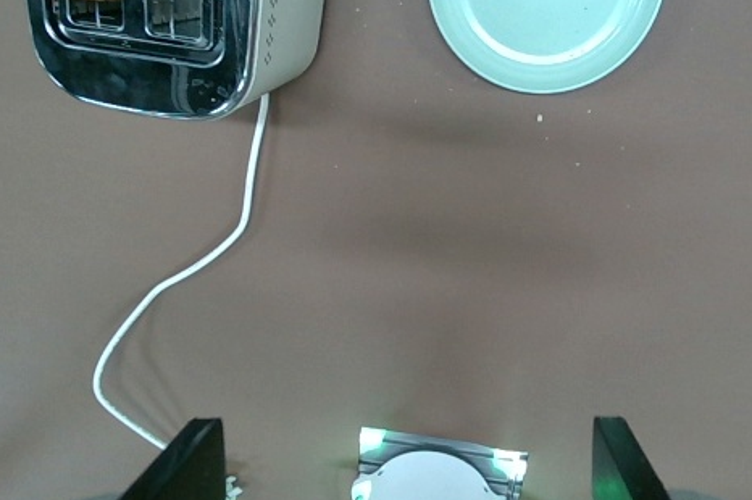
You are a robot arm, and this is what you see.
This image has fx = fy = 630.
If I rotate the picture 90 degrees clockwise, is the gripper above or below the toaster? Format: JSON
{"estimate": "below"}

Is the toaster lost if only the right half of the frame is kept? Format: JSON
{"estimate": "yes"}

